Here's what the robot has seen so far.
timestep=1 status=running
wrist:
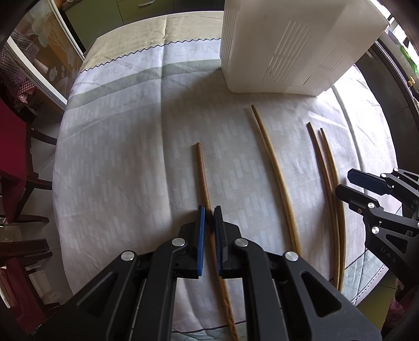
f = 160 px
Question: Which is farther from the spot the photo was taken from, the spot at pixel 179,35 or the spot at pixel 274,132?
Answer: The spot at pixel 179,35.

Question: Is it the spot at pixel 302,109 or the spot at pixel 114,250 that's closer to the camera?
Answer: The spot at pixel 114,250.

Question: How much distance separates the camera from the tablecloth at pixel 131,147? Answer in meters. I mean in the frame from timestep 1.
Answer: Approx. 0.136 meters.

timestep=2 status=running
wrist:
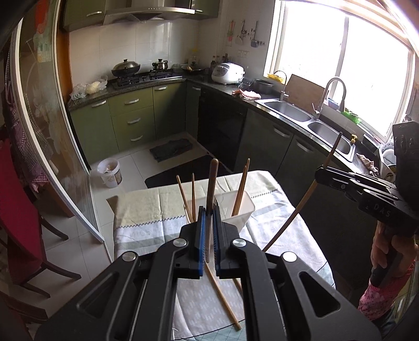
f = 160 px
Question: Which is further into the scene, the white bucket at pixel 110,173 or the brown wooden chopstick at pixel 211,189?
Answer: The white bucket.

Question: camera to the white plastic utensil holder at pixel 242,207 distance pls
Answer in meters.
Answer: Approx. 0.356 meters.

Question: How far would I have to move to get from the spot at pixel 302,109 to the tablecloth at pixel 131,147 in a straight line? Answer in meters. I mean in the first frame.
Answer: Approx. 0.187 meters.

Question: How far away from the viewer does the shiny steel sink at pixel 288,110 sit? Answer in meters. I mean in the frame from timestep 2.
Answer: Approx. 1.175 meters.

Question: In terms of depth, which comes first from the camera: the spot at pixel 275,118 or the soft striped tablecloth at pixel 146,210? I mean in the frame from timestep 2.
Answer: The soft striped tablecloth at pixel 146,210.

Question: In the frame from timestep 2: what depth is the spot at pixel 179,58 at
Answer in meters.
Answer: Approx. 1.788 meters.

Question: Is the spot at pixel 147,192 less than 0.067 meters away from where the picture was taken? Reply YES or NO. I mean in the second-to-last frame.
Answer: NO.

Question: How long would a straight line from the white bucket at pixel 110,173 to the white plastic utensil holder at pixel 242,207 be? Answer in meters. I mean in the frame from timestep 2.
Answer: Approx. 1.317 meters.

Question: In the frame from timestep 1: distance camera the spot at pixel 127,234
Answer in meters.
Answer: Approx. 0.121 meters.

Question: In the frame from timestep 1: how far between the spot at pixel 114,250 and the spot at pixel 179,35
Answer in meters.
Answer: Approx. 0.282 meters.

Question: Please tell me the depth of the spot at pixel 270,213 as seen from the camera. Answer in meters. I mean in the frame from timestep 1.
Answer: Approx. 0.130 meters.

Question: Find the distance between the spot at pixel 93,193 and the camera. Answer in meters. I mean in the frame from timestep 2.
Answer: Approx. 1.280 meters.

